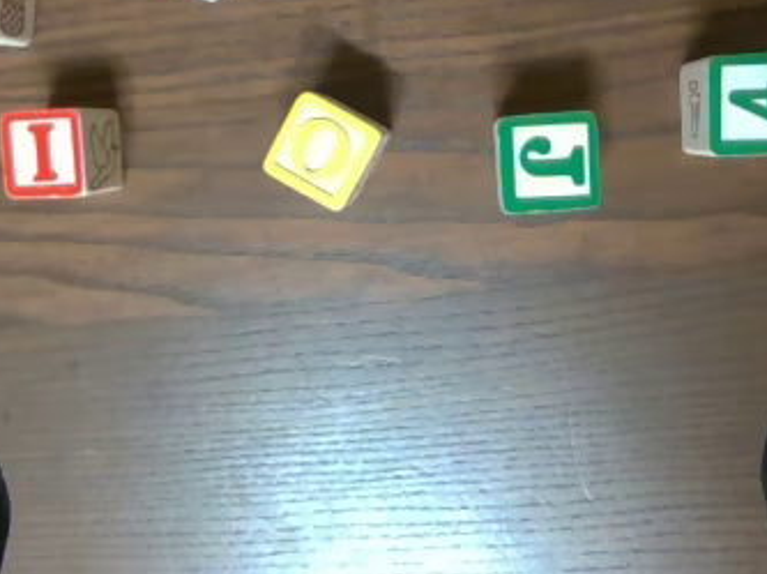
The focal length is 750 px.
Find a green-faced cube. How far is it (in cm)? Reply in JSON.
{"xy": [749, 100], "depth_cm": 21.8}
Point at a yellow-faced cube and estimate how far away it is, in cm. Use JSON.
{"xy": [330, 141], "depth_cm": 23.7}
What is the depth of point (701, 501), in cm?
26.3
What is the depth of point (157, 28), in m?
0.272
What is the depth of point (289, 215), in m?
0.273
